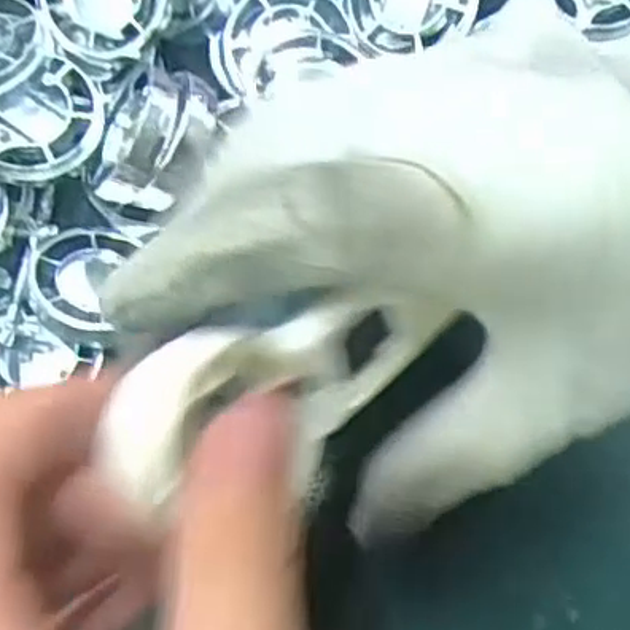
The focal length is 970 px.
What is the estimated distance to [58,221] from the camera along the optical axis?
30.0 cm

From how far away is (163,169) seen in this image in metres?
0.279

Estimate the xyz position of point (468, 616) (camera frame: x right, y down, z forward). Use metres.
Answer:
(0.043, 0.085, 0.265)

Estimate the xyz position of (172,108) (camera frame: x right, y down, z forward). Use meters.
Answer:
(-0.039, -0.056, 0.281)

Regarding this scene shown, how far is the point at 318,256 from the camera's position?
0.178 metres

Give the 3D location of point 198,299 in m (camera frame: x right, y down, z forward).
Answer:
(-0.021, -0.002, 0.178)

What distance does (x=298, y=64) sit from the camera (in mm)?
295

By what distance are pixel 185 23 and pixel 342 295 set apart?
15.7 cm

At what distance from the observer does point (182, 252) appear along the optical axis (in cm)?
17.7

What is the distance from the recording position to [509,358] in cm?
20.4

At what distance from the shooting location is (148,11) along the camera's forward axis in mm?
308

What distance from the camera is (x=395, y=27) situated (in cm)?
30.4

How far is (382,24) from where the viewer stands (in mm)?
304
